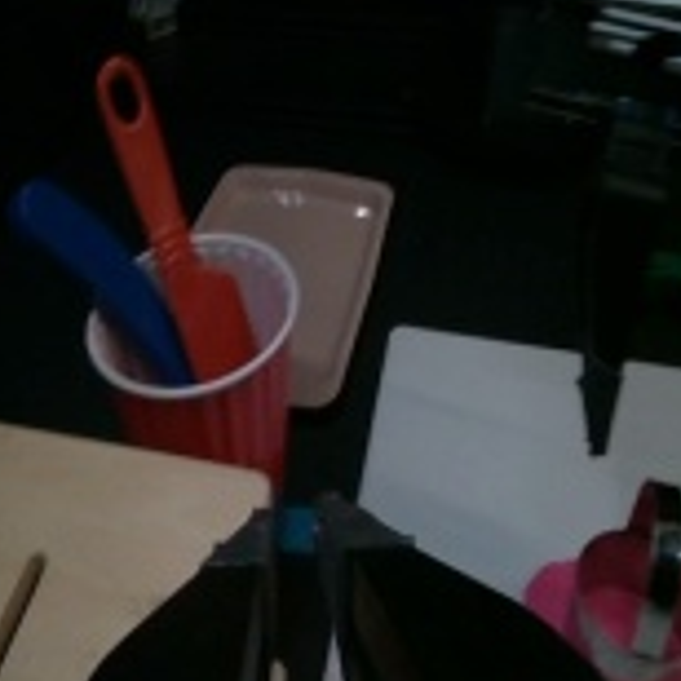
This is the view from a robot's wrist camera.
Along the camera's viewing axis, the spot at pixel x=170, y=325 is 33.3 cm out.
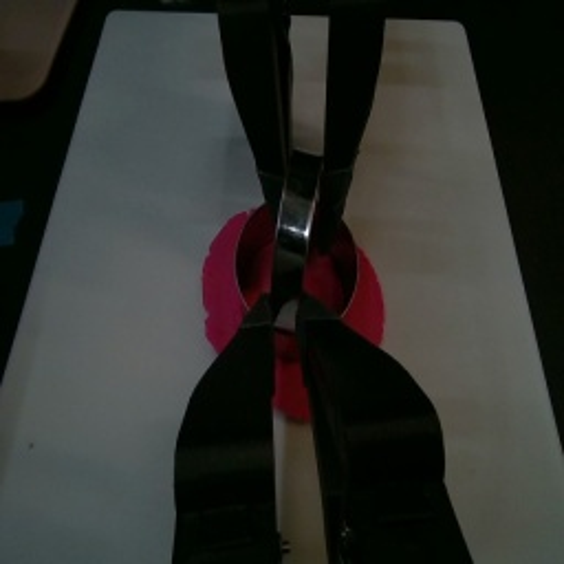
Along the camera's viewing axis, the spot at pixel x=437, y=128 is 18.3 cm out.
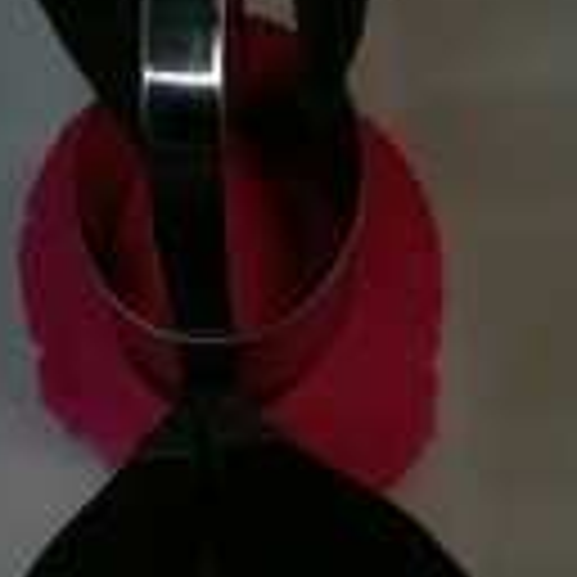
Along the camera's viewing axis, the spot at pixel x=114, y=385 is 12.8 cm out.
